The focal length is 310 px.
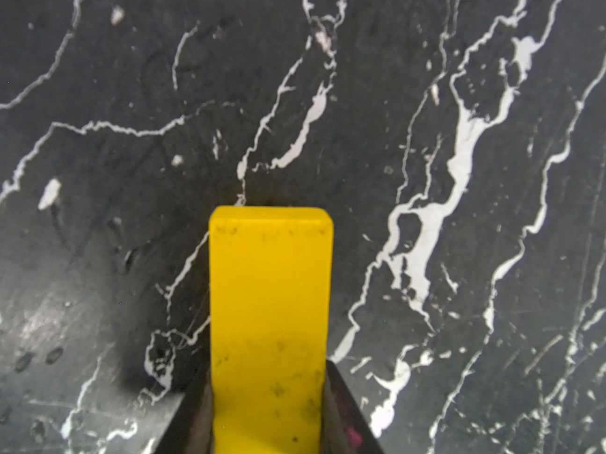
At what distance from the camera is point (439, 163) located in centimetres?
9.6

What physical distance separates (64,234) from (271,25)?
0.07 m

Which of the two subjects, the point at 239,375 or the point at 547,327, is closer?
the point at 239,375

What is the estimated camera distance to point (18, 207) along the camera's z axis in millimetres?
67

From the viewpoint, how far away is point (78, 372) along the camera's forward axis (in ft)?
0.26

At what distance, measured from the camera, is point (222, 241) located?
0.07 metres

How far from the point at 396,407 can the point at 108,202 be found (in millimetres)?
107

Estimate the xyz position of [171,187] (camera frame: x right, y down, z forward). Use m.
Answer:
(-0.034, -0.009, 0.076)

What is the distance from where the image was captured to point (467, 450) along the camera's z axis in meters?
0.13

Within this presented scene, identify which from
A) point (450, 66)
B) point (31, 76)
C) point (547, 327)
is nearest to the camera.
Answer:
point (31, 76)

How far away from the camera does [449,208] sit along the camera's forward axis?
3.97 inches

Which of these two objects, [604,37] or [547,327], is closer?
[604,37]

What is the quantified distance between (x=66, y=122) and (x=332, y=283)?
0.261ft

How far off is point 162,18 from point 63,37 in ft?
0.07

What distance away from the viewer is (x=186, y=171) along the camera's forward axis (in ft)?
0.25

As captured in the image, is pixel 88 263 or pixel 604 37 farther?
pixel 604 37

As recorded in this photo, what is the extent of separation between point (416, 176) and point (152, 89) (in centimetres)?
7.5

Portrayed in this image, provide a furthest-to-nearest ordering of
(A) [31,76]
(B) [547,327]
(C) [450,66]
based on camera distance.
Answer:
(B) [547,327]
(C) [450,66]
(A) [31,76]

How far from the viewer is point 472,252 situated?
0.11 meters

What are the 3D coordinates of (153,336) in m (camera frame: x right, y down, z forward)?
(-0.041, 0.028, 0.084)

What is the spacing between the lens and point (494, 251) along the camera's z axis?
109mm

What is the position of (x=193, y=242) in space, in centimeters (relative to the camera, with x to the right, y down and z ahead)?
(-2.9, 0.4, 8.1)

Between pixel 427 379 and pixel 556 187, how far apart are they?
0.235 feet
